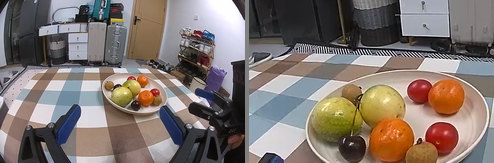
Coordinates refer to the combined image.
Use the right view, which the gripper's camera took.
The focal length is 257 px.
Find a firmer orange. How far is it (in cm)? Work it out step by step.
Position in the image: (391, 139)
Edges: (370, 135), (413, 144)
Span in the image = sqrt((413 - 370)^2 + (144 - 135)^2) = 44 px
Physical span ≈ 3.9 cm
Distance = focal length * physical span / span in the image = 257 * 3.9 / 44 = 22.8 cm
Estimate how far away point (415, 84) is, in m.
0.313
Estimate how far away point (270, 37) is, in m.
2.493
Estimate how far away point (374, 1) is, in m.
1.771
